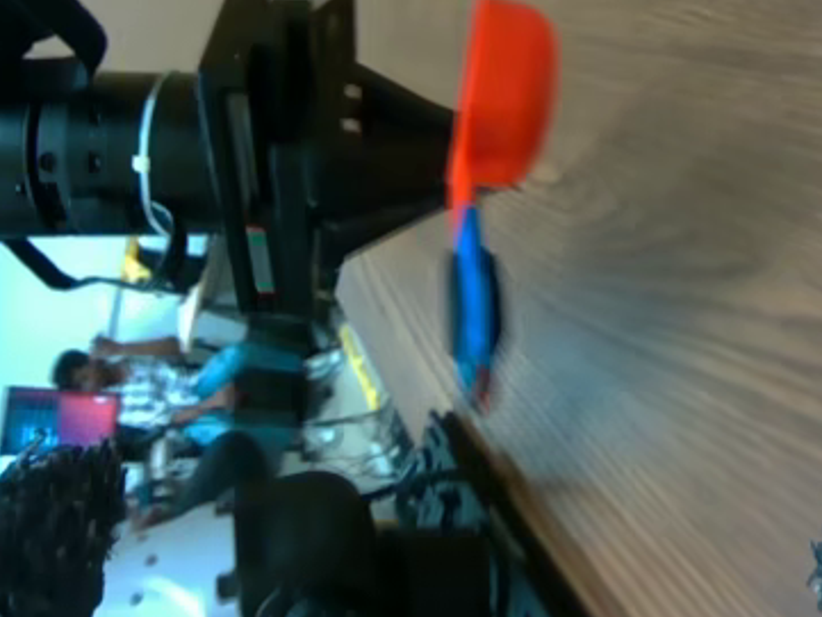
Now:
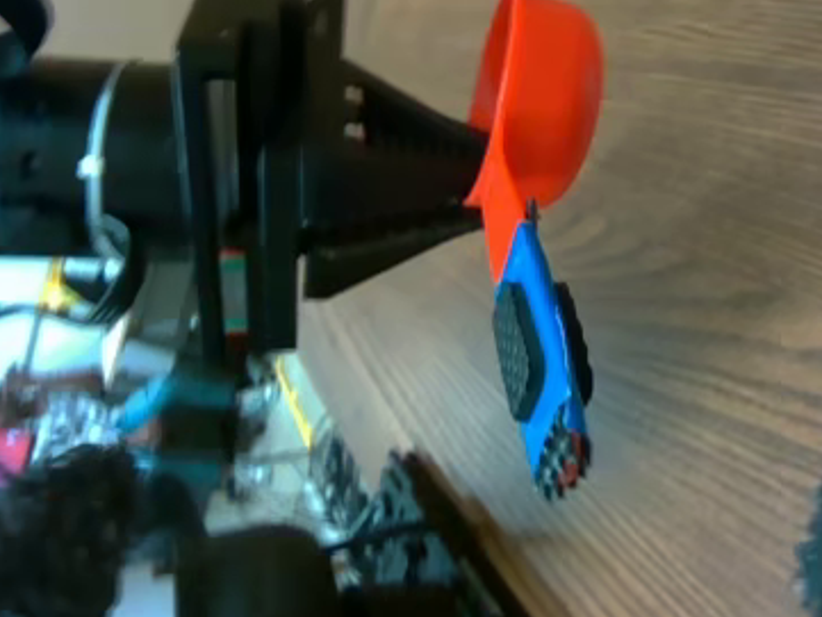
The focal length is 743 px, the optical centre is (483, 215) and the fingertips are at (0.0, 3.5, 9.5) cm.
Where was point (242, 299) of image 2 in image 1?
[267, 265]
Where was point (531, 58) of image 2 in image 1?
[492, 60]
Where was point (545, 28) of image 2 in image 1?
[505, 33]
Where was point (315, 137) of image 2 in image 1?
[318, 132]
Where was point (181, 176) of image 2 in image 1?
[210, 170]
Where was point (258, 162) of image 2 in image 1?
[270, 156]
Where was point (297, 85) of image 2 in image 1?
[305, 87]
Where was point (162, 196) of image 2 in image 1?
[199, 184]
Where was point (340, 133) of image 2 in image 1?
[339, 127]
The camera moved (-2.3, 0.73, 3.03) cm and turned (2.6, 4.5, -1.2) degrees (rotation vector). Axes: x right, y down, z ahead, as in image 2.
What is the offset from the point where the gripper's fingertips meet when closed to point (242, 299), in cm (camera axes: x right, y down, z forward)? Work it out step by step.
In image 1: (267, 265)
Lens distortion: small
Without the rotation = (267, 265) rotated by (-2.6, -4.5, 1.2) degrees = (200, 295)
Disparity in x = 200 - 242 = -42 px
Pixels from centre = 200 - 483 = -283 px
Depth = (focal length * move right - pixels from centre * move ahead) / disparity = (743 * (-2.3) - (-283) * 3.03) / (-42) = (-1708.9 - (-857.49)) / (-42) = -851.41 / (-42) = 20.3 cm
Right of the camera = (x - centre x) * depth / focal length = (242 - 483) * 20.3 / 743 = -6.6 cm
Down from the camera = (y - centre y) * depth / focal length = (299 - 215) * 20.3 / 743 = 2.3 cm
Offset = (right, down, depth) - fingertips = (-6.6, 2.3, 20.3) - (0.0, 3.5, 9.5) = (-6.6, -1.2, 10.8) cm
Would closing now pinch that exact spot? no
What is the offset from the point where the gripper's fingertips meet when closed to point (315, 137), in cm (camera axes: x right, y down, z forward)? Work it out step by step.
In image 1: (318, 132)
Lens distortion: small
Without the rotation = (318, 132) rotated by (-2.6, -4.5, 1.2) degrees = (258, 161)
Disparity in x = 258 - 315 = -57 px
Pixels from centre = 258 - 483 = -225 px
Depth = (focal length * move right - pixels from centre * move ahead) / disparity = (743 * (-2.3) - (-225) * 3.03) / (-57) = (-1708.9 - (-681.75)) / (-57) = -1027.15 / (-57) = 18.0 cm
Right of the camera = (x - centre x) * depth / focal length = (315 - 483) * 18.0 / 743 = -4.1 cm
Down from the camera = (y - centre y) * depth / focal length = (137 - 215) * 18.0 / 743 = -1.9 cm
Offset = (right, down, depth) - fingertips = (-4.1, -1.9, 18.0) - (0.0, 3.5, 9.5) = (-4.1, -5.4, 8.5) cm
Would closing now pinch that exact spot? no
